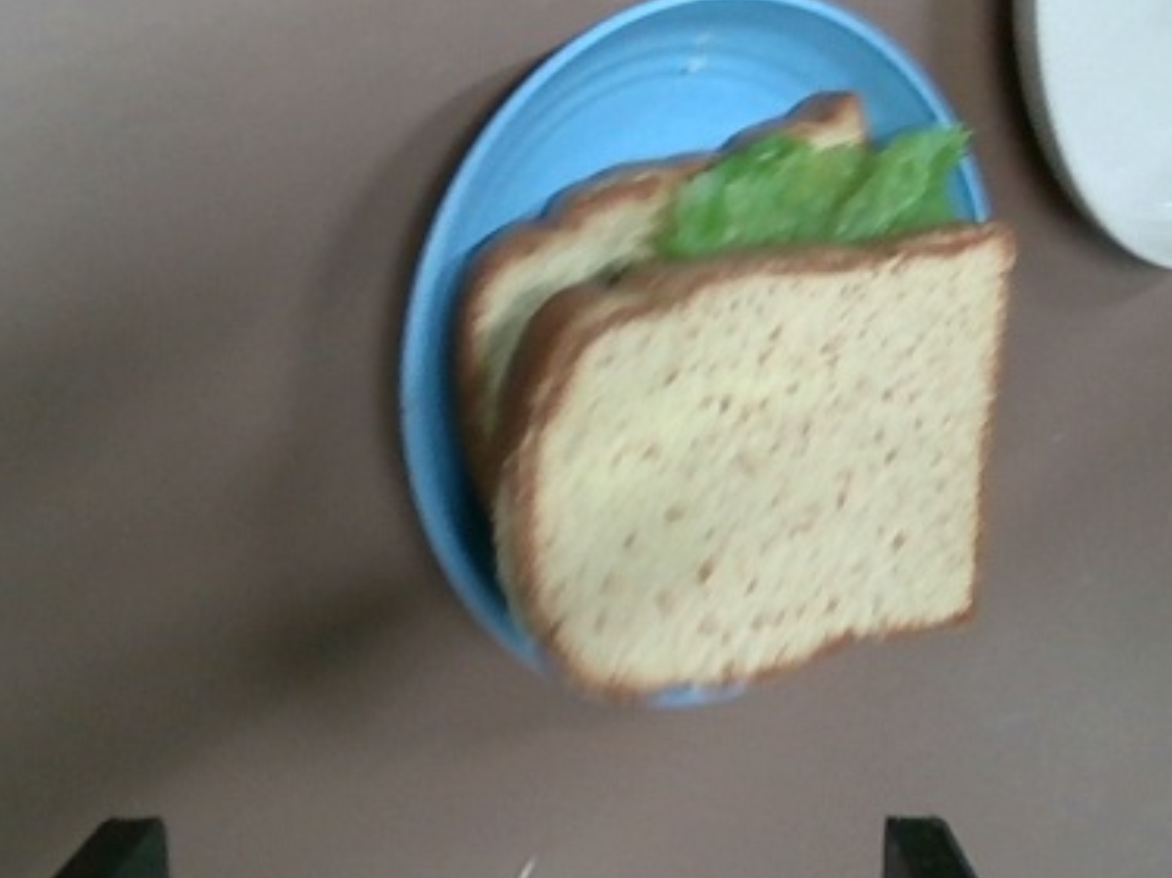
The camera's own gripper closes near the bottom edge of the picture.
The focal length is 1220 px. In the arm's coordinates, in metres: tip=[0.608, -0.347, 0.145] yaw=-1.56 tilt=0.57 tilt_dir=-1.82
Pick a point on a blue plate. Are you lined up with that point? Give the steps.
Blue plate: pixel (670, 76)
Going straight down, the gripper lands at: (218, 519)
Gap right in the image ~ 0.132 m
Gap up in the image ~ 0.106 m
Image right, in the arm's axes = (cos(yaw), sin(yaw)) = (cos(-1.56), sin(-1.56)) = (0.011, -1.000)
Image up, in the arm's axes = (-sin(yaw), cos(yaw)) = (1.000, 0.011)
Move = gap right * image right + gap up * image up = 0.132 * (0.011, -1.000) + 0.106 * (1.000, 0.011) = (0.107, -0.131) m
Goal = tip + move = (0.608, -0.347) + (0.107, -0.131) = (0.715, -0.478) m
Distance to move = sqrt(0.107**2 + (-0.131)**2) = 0.169 m
Lined up (within 0.02 m)? 0.169 >= 0.02, so no
